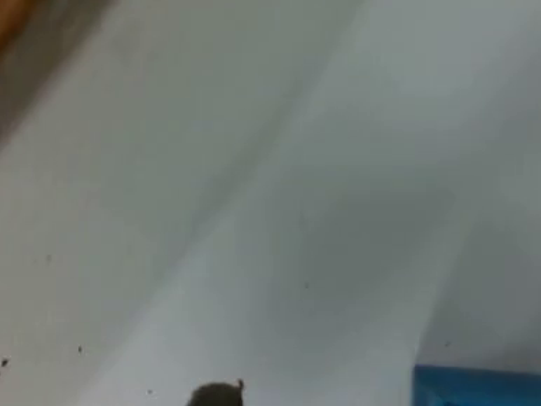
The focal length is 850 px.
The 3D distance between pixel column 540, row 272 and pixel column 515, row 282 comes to 6 millimetres.
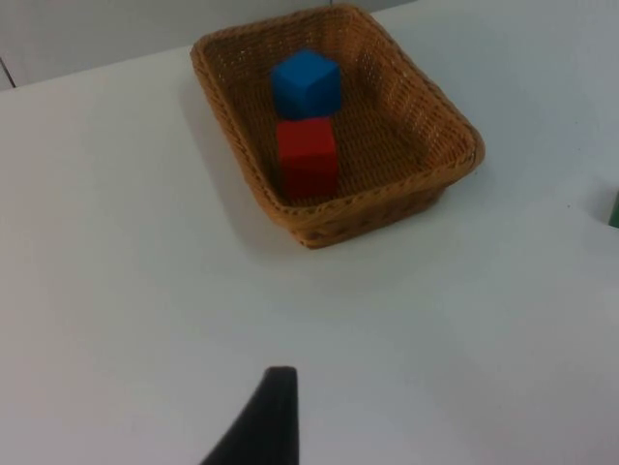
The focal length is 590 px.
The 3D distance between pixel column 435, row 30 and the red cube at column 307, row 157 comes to 334 millimetres.
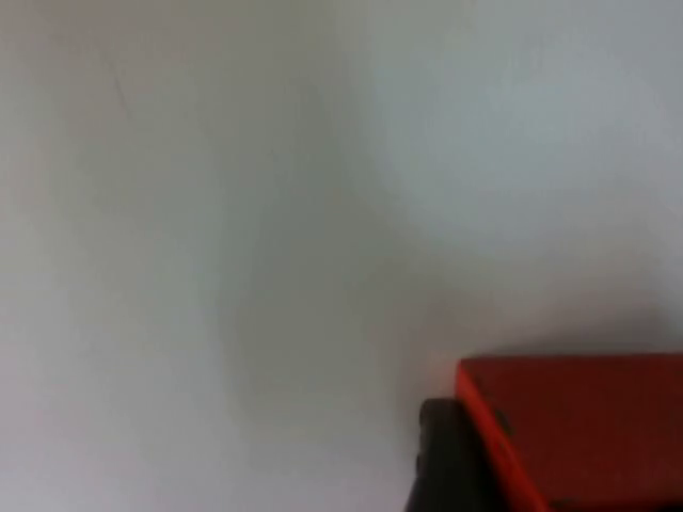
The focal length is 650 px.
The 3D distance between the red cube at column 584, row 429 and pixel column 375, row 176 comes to 52 millimetres.
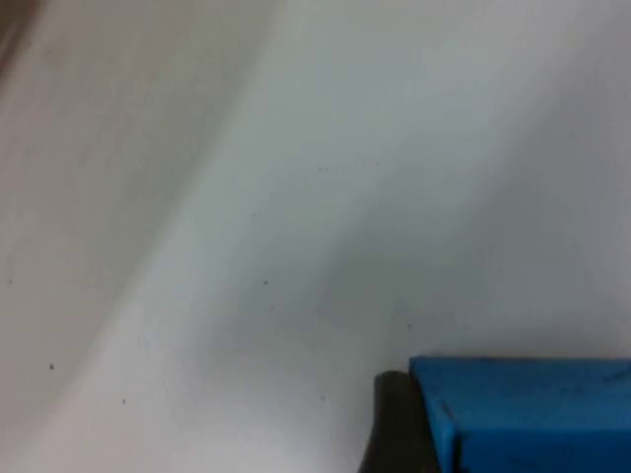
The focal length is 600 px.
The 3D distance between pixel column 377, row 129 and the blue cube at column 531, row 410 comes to 67 millimetres.
